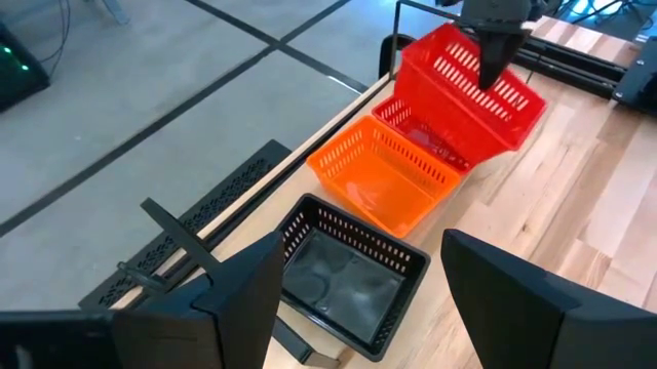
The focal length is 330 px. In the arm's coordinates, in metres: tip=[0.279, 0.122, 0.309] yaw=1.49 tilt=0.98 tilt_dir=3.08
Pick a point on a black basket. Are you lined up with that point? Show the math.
Black basket: pixel (349, 276)
Spot straight below the gripper: below the picture
Gap right in the picture ≈ -0.001 m
Gap up in the picture ≈ 0.100 m
Picture right, in the arm's axes = (cos(yaw), sin(yaw)) = (cos(1.49), sin(1.49)) = (0.081, 0.997)
Picture up, in the arm's axes = (-sin(yaw), cos(yaw)) = (-0.997, 0.081)
Move = gap right * picture right + gap up * picture up = -0.001 * (0.081, 0.997) + 0.100 * (-0.997, 0.081) = (-0.100, 0.007) m
New position = tip + move = (0.279, 0.122) + (-0.100, 0.007) = (0.179, 0.129) m
Length of the move = sqrt((-0.100)^2 + 0.007^2) = 0.100 m
Lined up (within 0.02 m)? 0.100 >= 0.02, so no
